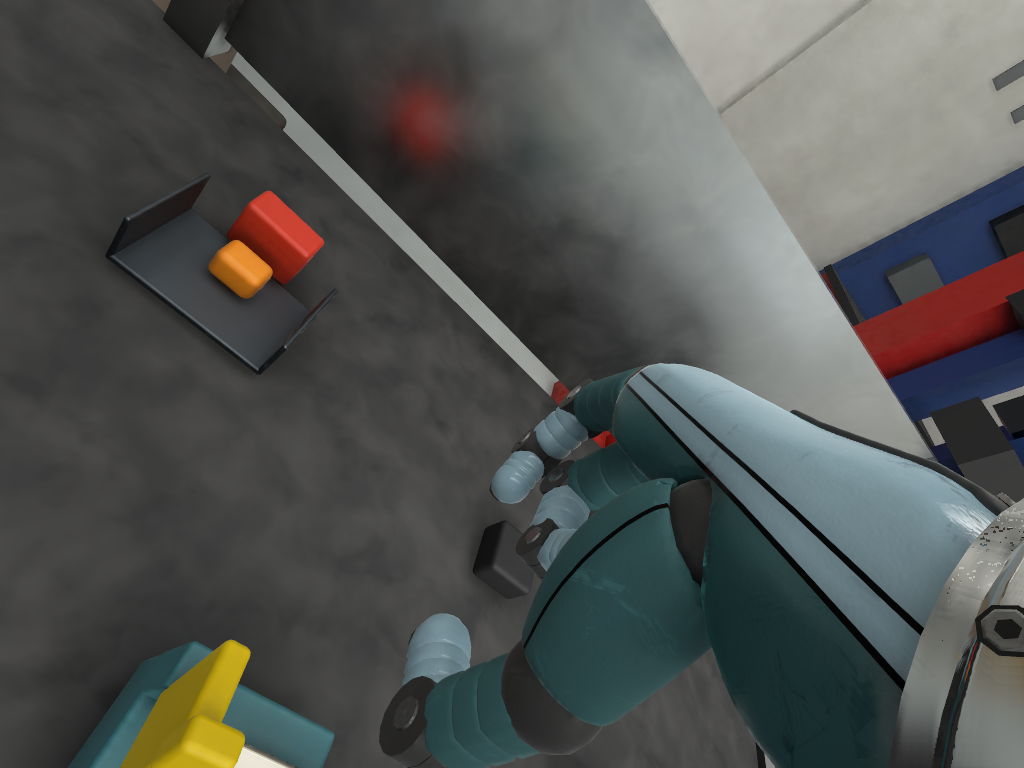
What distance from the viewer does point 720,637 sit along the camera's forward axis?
0.067 metres

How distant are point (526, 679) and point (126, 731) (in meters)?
0.242

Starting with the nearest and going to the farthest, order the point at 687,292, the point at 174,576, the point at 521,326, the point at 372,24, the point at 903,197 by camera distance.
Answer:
1. the point at 174,576
2. the point at 372,24
3. the point at 687,292
4. the point at 521,326
5. the point at 903,197

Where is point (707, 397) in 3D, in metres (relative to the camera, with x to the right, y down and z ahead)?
(0.035, 0.002, 0.094)

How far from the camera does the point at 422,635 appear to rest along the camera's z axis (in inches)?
4.54

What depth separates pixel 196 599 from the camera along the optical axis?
0.307 m

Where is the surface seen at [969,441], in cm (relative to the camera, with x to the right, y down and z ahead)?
(102.5, 12.9, 119.0)

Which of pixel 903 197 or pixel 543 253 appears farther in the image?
pixel 903 197

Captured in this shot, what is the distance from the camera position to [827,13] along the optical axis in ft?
10.291

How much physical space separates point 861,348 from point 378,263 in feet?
1.675

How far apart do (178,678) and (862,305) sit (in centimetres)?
464.1

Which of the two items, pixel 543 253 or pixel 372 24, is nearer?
pixel 372 24

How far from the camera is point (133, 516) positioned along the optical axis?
0.990 ft

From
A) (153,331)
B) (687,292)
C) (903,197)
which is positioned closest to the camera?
(153,331)

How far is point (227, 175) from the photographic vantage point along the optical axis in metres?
0.453

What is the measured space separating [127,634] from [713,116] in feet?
1.780

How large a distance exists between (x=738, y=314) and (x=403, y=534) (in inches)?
15.85

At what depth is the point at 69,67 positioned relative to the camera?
1.278ft

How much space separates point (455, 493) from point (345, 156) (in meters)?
0.357

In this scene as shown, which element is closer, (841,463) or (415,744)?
(841,463)

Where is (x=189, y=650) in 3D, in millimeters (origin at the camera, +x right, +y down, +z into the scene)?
(-141, 117, 233)

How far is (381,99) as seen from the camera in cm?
49.7

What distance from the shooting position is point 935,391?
148.1cm
